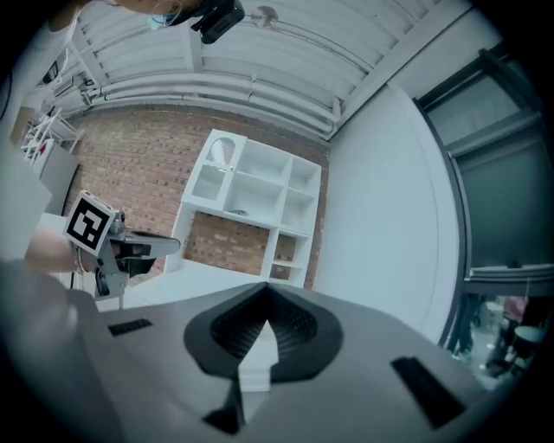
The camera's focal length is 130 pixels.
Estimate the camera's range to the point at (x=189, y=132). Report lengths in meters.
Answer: 1.130 m
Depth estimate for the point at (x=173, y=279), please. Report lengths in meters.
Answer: 0.674 m
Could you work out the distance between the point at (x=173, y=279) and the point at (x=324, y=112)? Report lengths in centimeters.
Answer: 193.0 cm
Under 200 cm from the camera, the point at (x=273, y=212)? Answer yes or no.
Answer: yes
